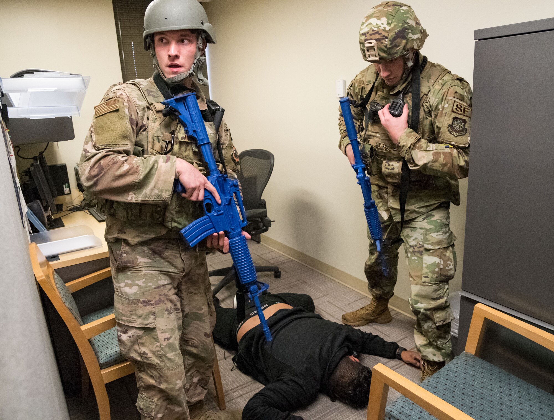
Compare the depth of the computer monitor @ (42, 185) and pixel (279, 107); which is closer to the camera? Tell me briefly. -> The computer monitor @ (42, 185) is in front.
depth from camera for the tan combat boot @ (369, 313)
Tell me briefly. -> Maybe 2.94 m.
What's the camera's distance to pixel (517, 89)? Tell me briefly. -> It's about 1.70 m away.
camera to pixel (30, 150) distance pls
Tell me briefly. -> I'd say 3.63 m.
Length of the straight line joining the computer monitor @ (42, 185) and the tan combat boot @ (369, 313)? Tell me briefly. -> It's about 1.83 m.
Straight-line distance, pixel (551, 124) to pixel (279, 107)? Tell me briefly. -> Looks like 2.36 m.
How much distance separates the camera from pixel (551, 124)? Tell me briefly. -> Maybe 1.65 m.
